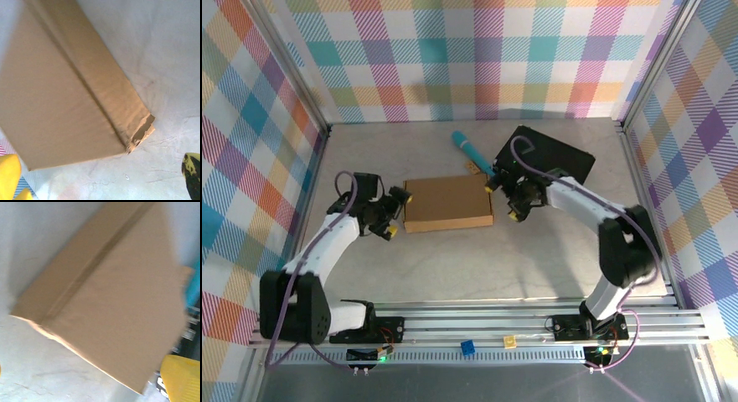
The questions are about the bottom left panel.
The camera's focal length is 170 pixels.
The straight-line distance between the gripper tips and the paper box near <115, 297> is 8 centimetres.
